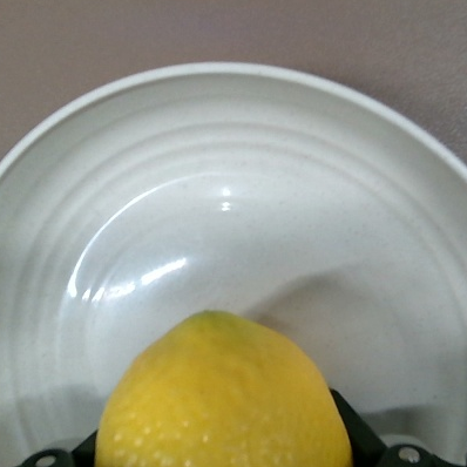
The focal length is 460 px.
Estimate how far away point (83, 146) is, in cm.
13.8
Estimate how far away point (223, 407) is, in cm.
10.3
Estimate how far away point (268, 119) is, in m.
0.128
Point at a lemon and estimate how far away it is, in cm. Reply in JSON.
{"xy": [220, 424], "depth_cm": 10.1}
